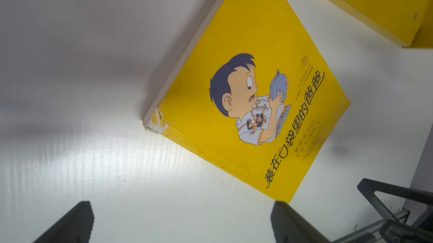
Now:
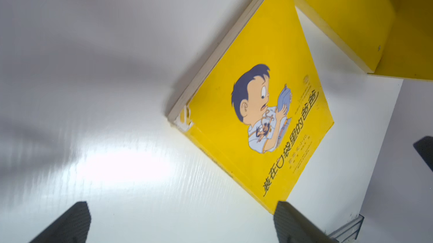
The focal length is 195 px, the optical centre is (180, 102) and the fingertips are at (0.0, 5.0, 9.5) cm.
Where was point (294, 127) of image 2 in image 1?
[297, 113]
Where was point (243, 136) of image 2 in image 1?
[231, 130]
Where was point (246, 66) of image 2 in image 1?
[223, 59]
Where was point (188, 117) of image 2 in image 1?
[161, 119]
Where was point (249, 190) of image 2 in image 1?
[248, 183]
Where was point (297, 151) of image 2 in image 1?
[304, 138]
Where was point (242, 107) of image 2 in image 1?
[225, 101]
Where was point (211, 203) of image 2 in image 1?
[206, 195]
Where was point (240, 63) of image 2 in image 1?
[215, 57]
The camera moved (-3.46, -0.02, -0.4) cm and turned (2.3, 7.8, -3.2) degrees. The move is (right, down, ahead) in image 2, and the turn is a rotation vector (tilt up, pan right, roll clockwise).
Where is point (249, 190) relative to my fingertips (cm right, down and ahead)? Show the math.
Match in image 1: (248, 183)
Lens distortion: small
Corrected for the turn = (248, 183) rotated by (-2.3, -7.8, 3.2) degrees = (216, 192)
Parallax in x = 216 - 249 = -33 px
Pixels from centre = 216 - 180 = 36 px
Depth = (focal length × move right - pixels from centre × move ahead) / parallax = (195 × (-3.46) - 36 × (-0.4)) / (-33) = (-674.7 - (-14.4)) / (-33) = -660.3 / (-33) = 20.0 cm
Right of the camera ≈ 7.1 cm
Down from the camera ≈ 8.5 cm
Offset = (right, down, depth) - fingertips = (7.1, 8.5, 20.0) - (0.0, 5.0, 9.5) = (7.1, 3.5, 10.5) cm
Is that point where the fingertips would close? no
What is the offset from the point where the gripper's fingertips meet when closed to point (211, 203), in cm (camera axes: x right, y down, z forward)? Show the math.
Match in image 1: (206, 195)
Lens distortion: small
Corrected for the turn = (206, 195) rotated by (-2.3, -7.8, 3.2) degrees = (174, 205)
Parallax in x = 174 - 211 = -37 px
Pixels from centre = 174 - 180 = -6 px
Depth = (focal length × move right - pixels from centre × move ahead) / parallax = (195 × (-3.46) - (-6) × (-0.4)) / (-37) = (-674.7 - 2.4) / (-37) = -677.1 / (-37) = 18.3 cm
Right of the camera ≈ 2.9 cm
Down from the camera ≈ 8.9 cm
Offset = (right, down, depth) - fingertips = (2.9, 8.9, 18.3) - (0.0, 5.0, 9.5) = (2.9, 3.9, 8.8) cm
Is that point where the fingertips would close? no
